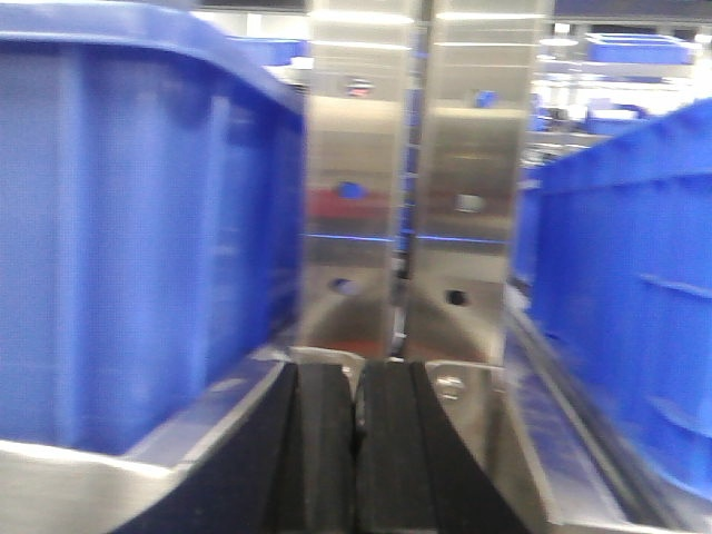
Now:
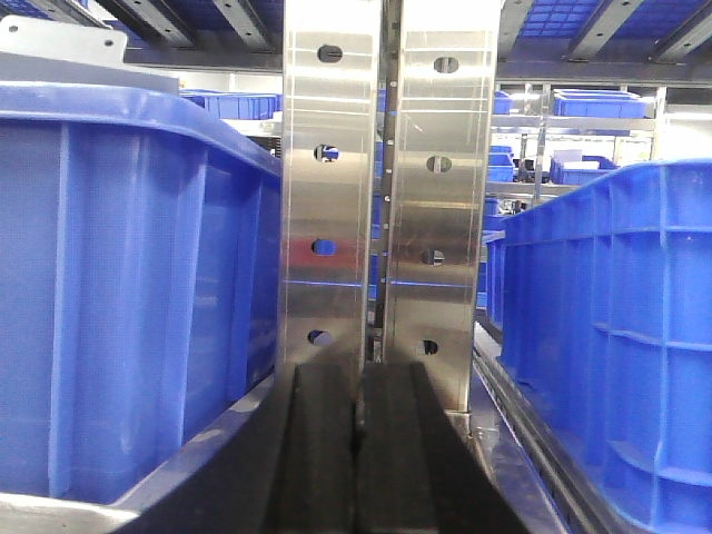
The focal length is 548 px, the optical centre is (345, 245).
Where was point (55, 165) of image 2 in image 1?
[58, 93]
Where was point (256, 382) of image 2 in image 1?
[277, 329]
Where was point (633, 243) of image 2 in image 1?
[695, 188]
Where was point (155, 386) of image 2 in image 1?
[172, 333]
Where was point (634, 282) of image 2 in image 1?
[693, 230]
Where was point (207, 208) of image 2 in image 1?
[225, 146]
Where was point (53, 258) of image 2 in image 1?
[61, 196]
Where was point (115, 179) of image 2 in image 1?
[124, 110]
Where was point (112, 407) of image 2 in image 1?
[128, 354]
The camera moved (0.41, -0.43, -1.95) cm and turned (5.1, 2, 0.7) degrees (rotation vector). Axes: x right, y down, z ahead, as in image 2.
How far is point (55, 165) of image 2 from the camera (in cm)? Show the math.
Match in image 1: (58, 93)
Lens distortion: small
With the camera's turn undone = (58, 93) rotated by (-5.1, -2, -0.7) degrees = (38, 146)
Parallax in y = 146 − 165 = -19 px
Pixels from centre = 146 − 245 = -99 px
Depth = (focal length × move down − pixels from centre × move ahead) ÷ parallax = (548 × (-0.43) − (-99) × (-1.95)) ÷ (-19) = (-235.64 − 193.05) ÷ (-19) = -428.69 ÷ (-19) = 22.6 cm
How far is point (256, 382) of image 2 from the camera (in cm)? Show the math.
Match in image 1: (277, 329)
Lens distortion: small
With the camera's turn undone = (277, 329) rotated by (-5.1, -2, -0.7) degrees = (257, 381)
Parallax in x = 257 − 256 = 1 px, too small to triangulate
Depth by eye ≈ 38.7 cm
